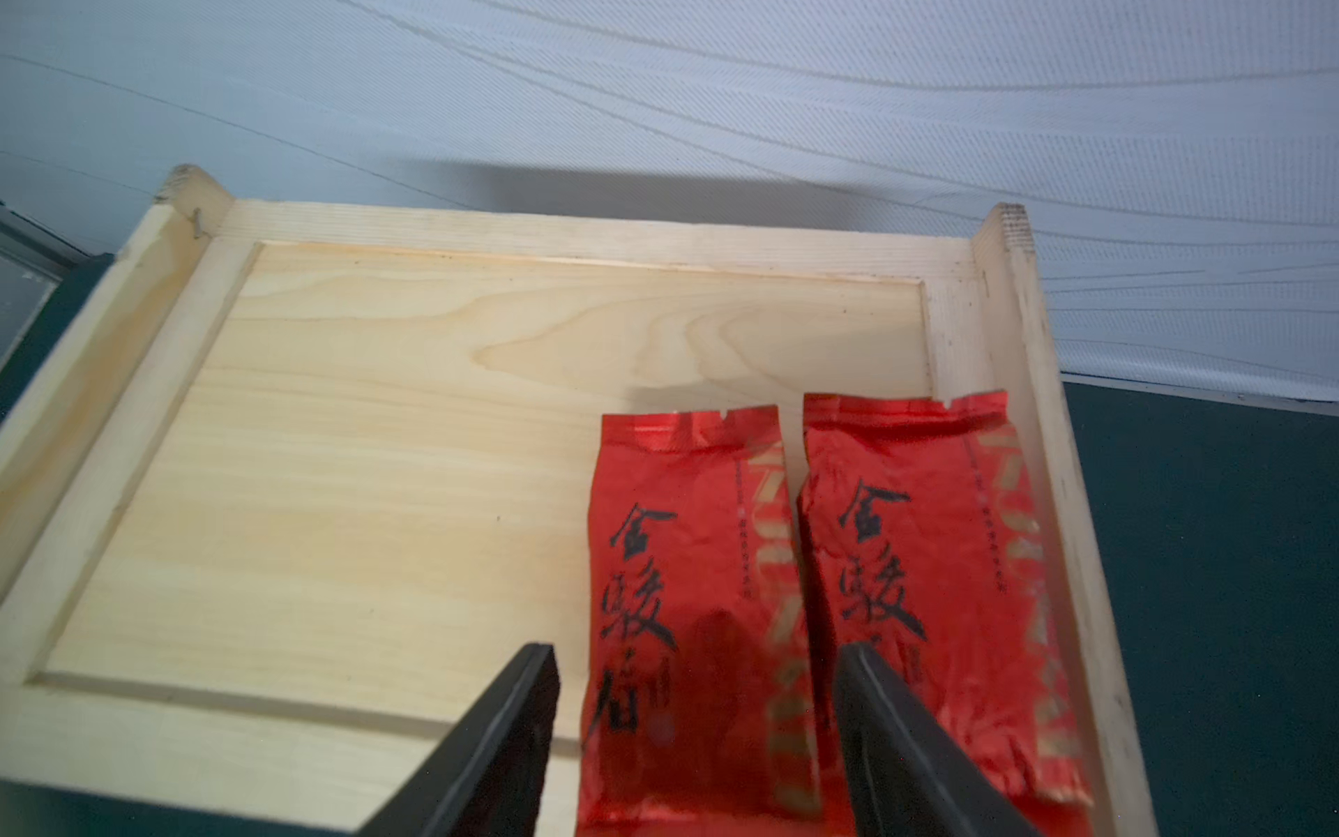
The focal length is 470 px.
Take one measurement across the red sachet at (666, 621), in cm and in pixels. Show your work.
Real size ≈ 4.8 cm
Endpoints: (591, 621), (805, 621)
Size in the image = 805 - 591 = 214 px
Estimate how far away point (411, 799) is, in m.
0.066
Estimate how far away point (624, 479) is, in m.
0.123
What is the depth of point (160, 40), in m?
0.260
